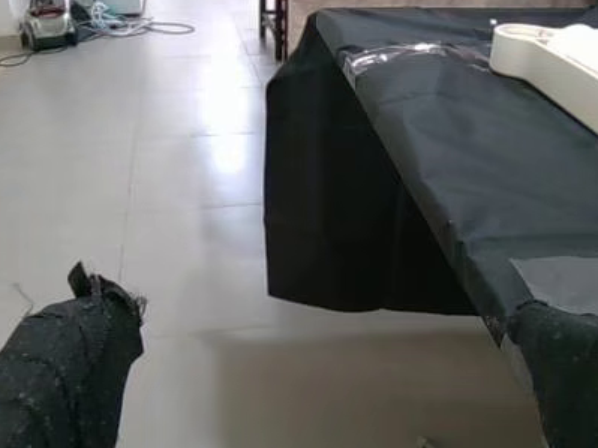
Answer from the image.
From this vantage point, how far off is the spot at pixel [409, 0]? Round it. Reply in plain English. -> From the lens, the spot at pixel [409, 0] is about 105 centimeters away.
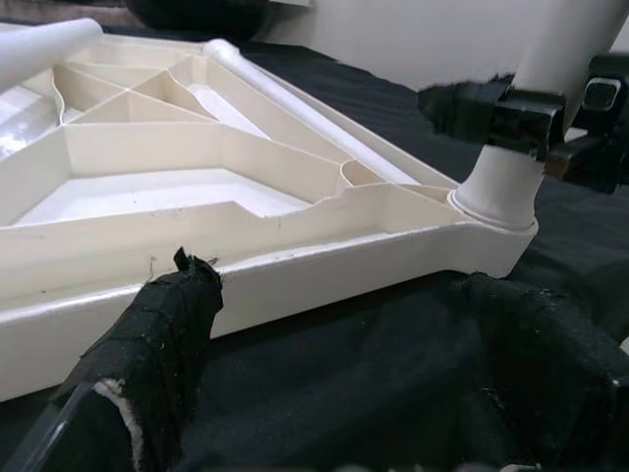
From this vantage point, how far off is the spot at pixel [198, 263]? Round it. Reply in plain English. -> From the lens, the spot at pixel [198, 263] is about 10 centimeters away.
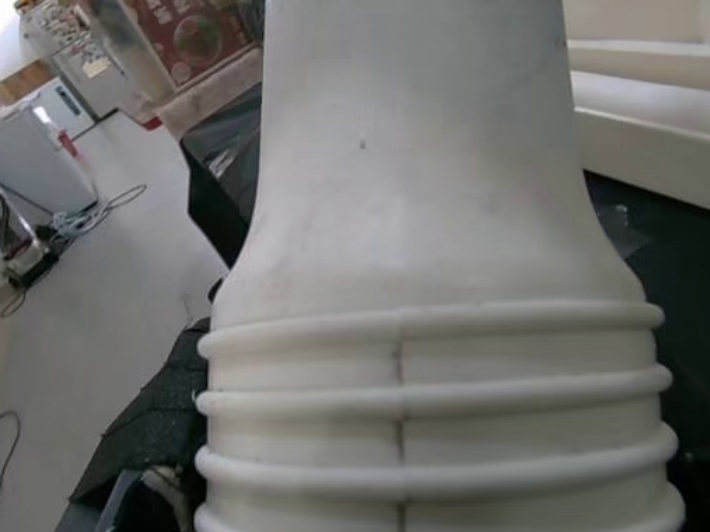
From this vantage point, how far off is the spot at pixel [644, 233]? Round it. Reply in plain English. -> From the lens, the spot at pixel [644, 233] is about 23 centimeters away.
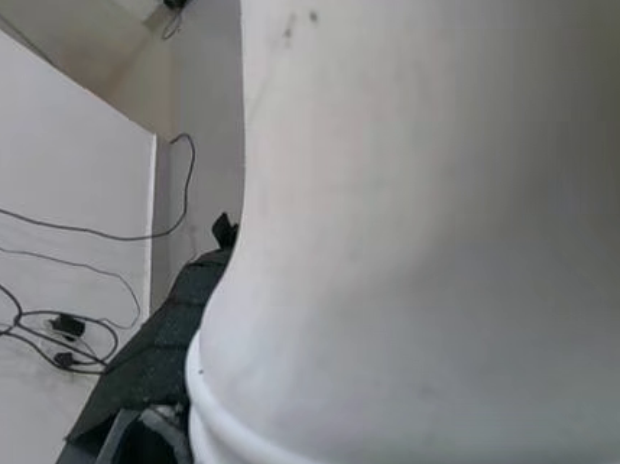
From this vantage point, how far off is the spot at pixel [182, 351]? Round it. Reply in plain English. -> From the lens, the spot at pixel [182, 351] is about 8 centimeters away.
